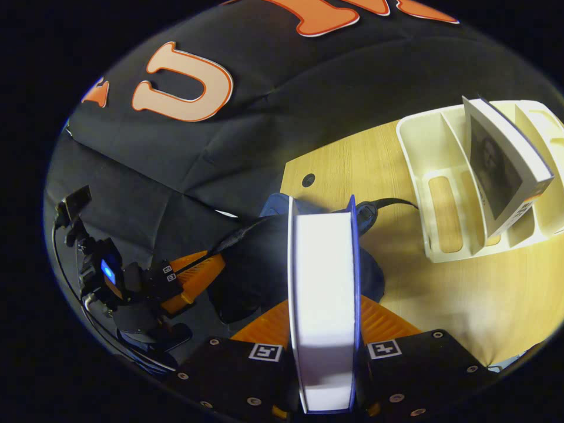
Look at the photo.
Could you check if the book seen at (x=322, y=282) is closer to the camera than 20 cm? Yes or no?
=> Yes
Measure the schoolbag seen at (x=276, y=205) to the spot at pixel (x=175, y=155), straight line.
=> 42.5 cm
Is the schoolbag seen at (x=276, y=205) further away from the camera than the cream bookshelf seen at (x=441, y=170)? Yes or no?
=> Yes
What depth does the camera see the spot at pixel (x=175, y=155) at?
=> 56.3 cm
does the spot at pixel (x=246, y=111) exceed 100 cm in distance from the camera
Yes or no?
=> No
